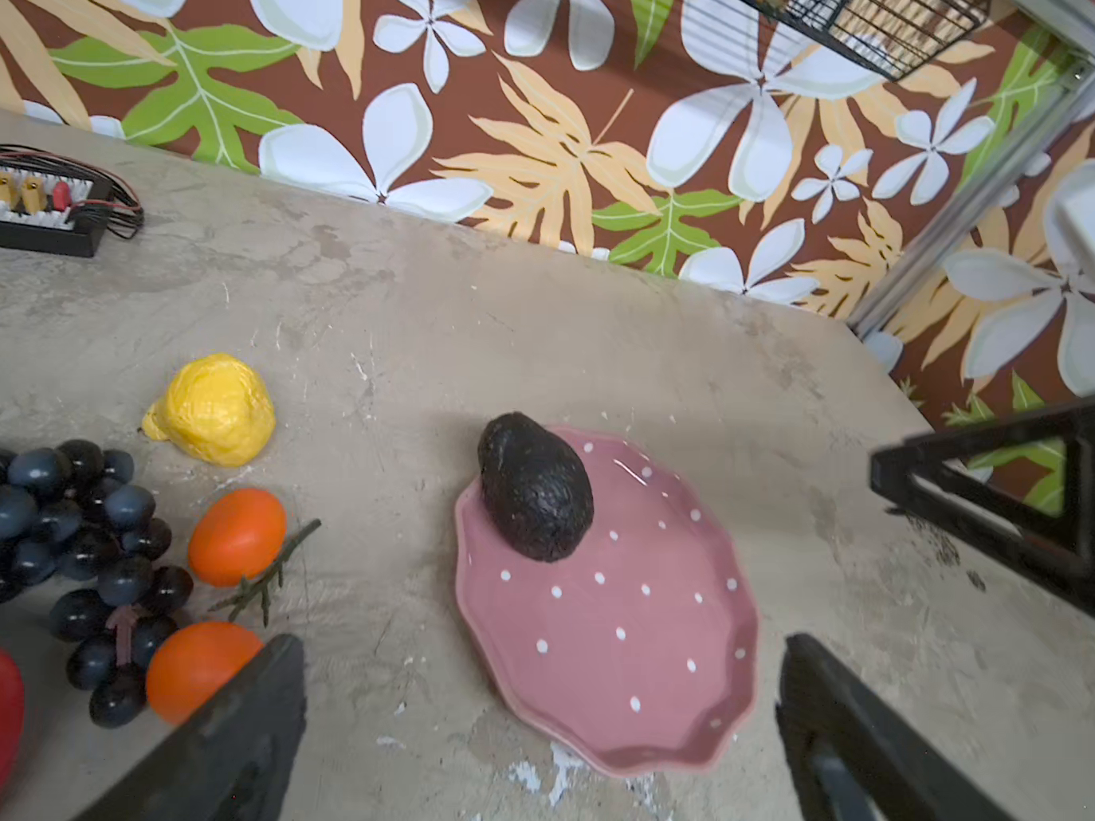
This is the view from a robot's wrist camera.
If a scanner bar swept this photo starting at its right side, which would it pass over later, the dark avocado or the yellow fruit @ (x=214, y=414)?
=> the yellow fruit
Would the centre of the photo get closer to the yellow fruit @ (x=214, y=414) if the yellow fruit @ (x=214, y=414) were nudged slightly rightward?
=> yes
